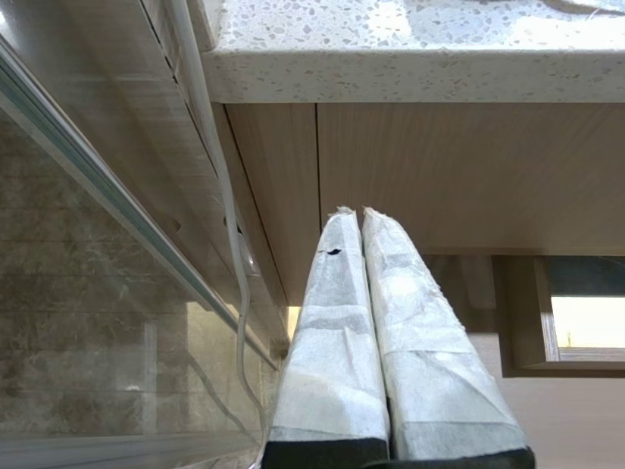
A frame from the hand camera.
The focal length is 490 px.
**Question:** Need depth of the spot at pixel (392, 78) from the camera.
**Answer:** 0.22 metres.

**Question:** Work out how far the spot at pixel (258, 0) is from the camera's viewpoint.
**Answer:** 0.22 metres.

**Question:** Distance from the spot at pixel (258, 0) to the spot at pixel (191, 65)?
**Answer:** 0.05 metres.

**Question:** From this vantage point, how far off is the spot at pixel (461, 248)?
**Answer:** 0.53 metres.

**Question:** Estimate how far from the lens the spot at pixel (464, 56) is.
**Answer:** 0.21 metres.

